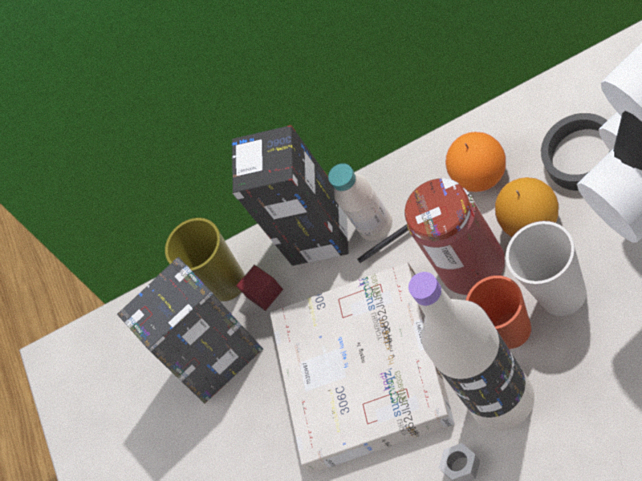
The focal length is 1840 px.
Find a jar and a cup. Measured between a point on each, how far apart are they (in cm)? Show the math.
Jar: at (453, 234), depth ≈ 206.2 cm
Cup: at (544, 260), depth ≈ 212.1 cm
Offset in the image plane ≈ 11.4 cm
Depth offset = 212.1 - 206.2 = 5.9 cm
Straight-line distance = √(offset in the image plane² + depth offset²) = √(11.4² + 5.9²) = 12.8 cm
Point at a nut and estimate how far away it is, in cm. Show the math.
Pixel: (455, 454)
Edges: (441, 457), (477, 467)
Apparent span = √((477 - 441)² + (467 - 457)²) = 37 px
True span ≈ 4.3 cm
Distance = focal length · true span / apparent span = 1840 · 4.3 / 37 = 213.8 cm
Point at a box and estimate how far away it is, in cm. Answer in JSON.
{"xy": [289, 196], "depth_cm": 214.4}
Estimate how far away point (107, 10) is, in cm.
243.9
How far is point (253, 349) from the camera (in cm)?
223.6
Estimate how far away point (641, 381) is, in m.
2.054
